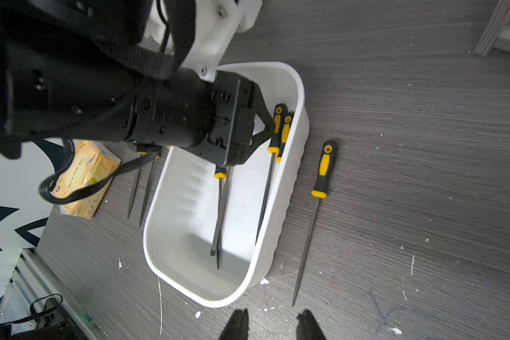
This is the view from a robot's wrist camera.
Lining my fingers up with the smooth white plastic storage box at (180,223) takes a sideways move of five inches to the left.
